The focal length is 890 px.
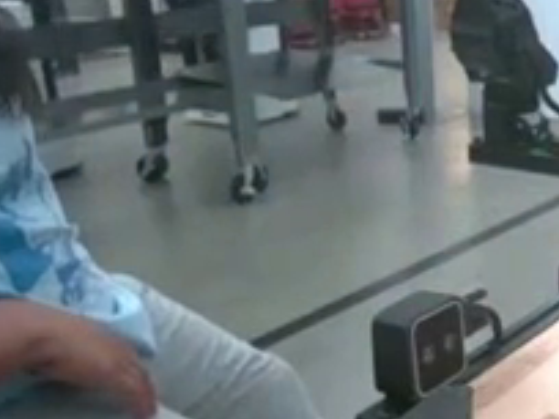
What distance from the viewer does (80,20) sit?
3788 millimetres

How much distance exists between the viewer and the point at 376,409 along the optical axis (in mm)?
460

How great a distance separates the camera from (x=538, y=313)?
56.3 cm

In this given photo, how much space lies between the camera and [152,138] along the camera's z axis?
389.3 centimetres
